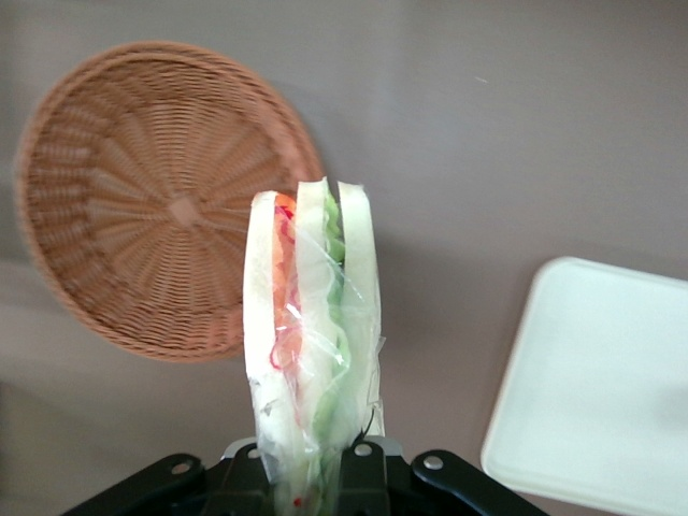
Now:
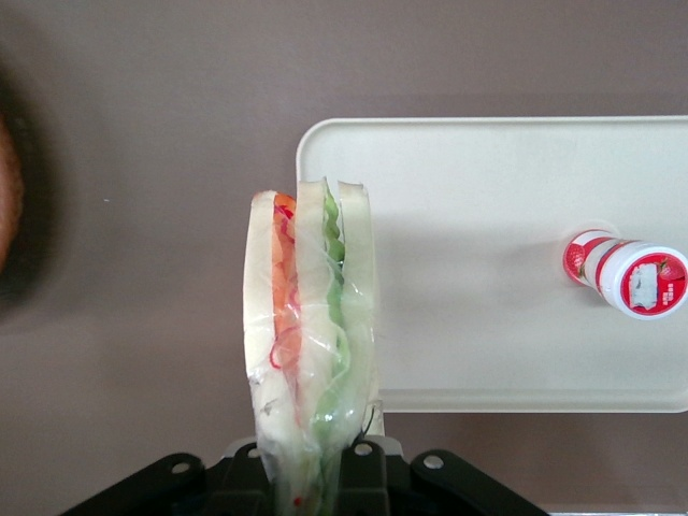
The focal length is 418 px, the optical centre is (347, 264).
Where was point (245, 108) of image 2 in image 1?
[501, 230]
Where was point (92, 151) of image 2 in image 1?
hidden
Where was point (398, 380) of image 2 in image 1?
[555, 467]
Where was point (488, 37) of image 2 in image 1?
out of view
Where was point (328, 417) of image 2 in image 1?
moved
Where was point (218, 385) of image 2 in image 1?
[402, 439]
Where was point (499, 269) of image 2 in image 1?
[665, 398]
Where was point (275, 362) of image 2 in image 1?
moved
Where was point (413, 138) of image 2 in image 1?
[628, 283]
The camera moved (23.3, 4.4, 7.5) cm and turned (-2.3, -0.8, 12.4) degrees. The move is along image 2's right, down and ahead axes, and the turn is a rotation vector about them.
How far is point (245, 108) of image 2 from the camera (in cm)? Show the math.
Same point in image 1: (501, 230)
Lens distortion: small
With the camera's turn undone = (501, 230) rotated by (2.3, 0.8, -12.4) degrees = (496, 180)
Parallax in x = 496 - 245 = 251 px
Pixels from centre = 496 - 347 = 149 px
Depth = (focal length × move right - pixels from centre × move ahead) / parallax = (418 × 23.3 - 149 × 7.5) / 251 = (9739.4 - 1117.5) / 251 = 8621.9 / 251 = 34.4 cm
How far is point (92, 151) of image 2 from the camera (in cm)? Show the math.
Same point in image 1: hidden, so can't triangulate
Depth by eye ≈ 35.2 cm
